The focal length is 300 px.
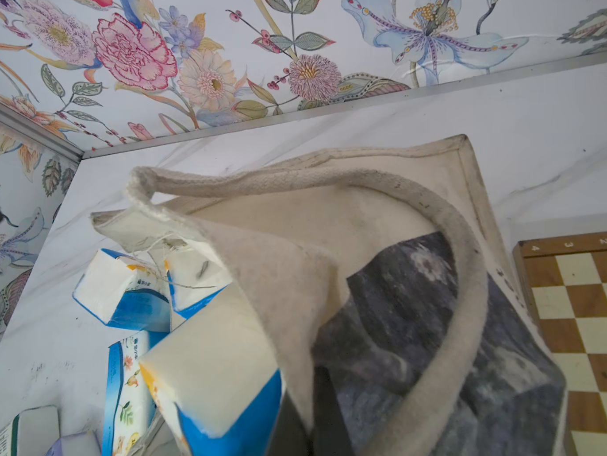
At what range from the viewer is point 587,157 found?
0.311 m

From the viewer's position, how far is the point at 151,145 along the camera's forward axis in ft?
2.251

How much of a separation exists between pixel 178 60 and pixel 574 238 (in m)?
0.573

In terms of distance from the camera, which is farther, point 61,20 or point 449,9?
point 61,20

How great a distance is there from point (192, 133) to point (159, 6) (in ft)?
0.814

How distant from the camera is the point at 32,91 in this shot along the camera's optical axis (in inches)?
24.60

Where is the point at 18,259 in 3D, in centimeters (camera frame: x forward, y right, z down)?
(72.8, -68.5, 7.1)

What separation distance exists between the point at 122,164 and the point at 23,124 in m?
0.269

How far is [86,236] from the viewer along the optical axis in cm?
65.0

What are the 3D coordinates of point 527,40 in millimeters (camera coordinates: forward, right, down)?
(373, 291, -225)

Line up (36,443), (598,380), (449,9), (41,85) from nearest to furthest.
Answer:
(598,380) < (449,9) < (36,443) < (41,85)

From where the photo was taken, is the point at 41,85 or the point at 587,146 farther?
the point at 41,85

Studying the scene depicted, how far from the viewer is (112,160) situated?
717mm

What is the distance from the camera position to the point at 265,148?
1.688 feet

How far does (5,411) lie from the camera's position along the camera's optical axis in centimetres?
56.1

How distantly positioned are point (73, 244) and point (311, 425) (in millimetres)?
773

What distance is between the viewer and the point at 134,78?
0.541 meters

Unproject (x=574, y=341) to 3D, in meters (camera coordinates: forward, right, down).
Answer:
(0.247, 0.226, 0.088)

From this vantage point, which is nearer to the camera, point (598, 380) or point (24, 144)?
point (598, 380)

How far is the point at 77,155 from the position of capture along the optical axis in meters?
0.813

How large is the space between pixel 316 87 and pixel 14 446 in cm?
67.1

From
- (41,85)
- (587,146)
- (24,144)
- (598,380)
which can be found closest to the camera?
(598,380)

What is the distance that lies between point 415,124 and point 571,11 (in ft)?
0.664
